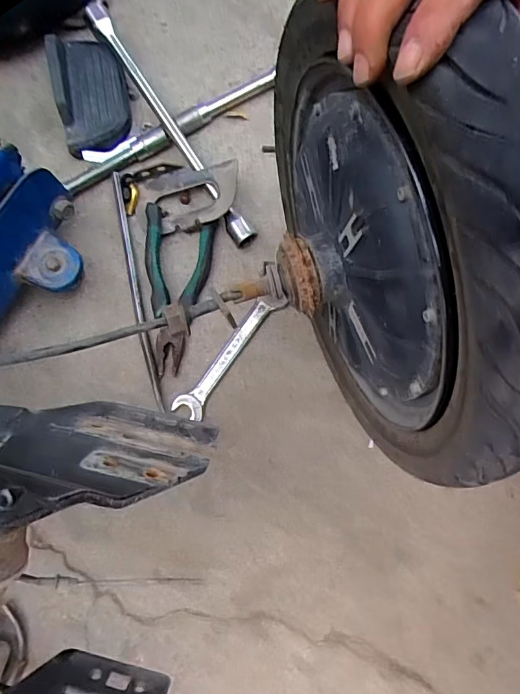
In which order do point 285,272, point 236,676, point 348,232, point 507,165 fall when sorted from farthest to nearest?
point 236,676
point 285,272
point 348,232
point 507,165

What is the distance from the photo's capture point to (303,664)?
44.9cm

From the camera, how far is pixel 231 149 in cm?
55.5

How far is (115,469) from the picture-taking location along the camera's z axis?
0.200 m

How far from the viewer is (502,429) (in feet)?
0.727

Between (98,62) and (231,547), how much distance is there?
56.8cm

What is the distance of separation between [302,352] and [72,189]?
0.326 metres

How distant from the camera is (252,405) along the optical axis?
500 millimetres

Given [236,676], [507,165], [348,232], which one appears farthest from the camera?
[236,676]

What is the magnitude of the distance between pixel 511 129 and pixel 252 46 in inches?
19.44

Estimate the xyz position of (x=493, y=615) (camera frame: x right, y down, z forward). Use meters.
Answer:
(0.232, 0.266, 0.454)

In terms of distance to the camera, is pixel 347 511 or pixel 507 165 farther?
pixel 347 511

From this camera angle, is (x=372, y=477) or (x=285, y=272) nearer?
(x=285, y=272)

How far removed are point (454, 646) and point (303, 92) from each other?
1.696 ft

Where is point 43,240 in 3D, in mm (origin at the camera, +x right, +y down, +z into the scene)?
(-225, -111, 474)

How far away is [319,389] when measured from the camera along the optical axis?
50.4 cm

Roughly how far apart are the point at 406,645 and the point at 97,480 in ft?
1.343

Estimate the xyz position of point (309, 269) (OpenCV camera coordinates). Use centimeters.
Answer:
(3.5, -5.4, 31.9)

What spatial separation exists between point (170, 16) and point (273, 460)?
1.836 ft

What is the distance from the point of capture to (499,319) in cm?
19.0

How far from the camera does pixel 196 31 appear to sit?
0.572 metres

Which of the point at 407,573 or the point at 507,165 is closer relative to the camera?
the point at 507,165

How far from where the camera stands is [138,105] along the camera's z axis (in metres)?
0.548
